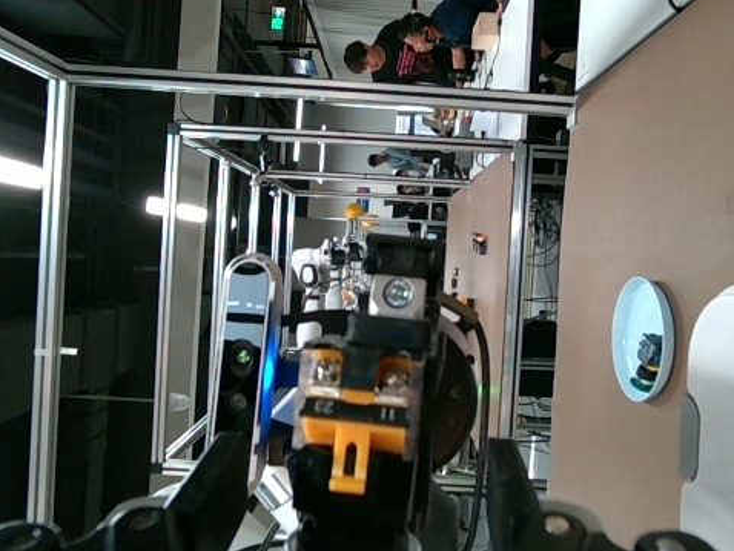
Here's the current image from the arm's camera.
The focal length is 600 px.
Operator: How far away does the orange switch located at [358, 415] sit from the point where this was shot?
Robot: Approximately 19.6 cm.
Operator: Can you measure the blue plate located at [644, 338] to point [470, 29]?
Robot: I'd say 256.1 cm.
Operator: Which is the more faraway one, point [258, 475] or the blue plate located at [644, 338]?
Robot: I'd go with the blue plate located at [644, 338].
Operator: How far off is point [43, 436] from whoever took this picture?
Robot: Point [43, 436] sits about 139.0 cm away.
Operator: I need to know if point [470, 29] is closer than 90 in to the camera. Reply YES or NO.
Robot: NO
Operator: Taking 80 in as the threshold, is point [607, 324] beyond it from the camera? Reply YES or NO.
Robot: NO
